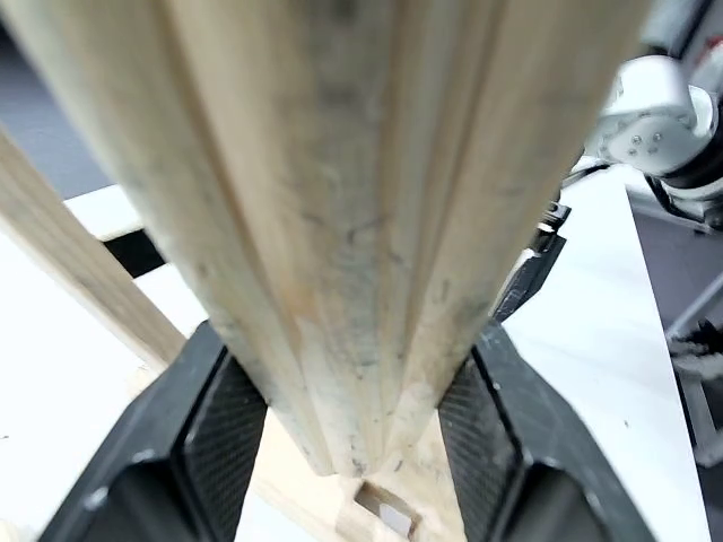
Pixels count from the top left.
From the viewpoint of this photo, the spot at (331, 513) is 0.179 meters away.
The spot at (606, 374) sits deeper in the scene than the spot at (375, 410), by 0.237 meters.
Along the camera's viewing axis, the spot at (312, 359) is 0.061 meters out.
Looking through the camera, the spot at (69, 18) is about 0.029 meters away.
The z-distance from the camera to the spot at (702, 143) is 0.224 meters.
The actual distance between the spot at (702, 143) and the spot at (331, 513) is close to 0.325 meters.
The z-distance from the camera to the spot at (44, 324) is 0.286 meters.
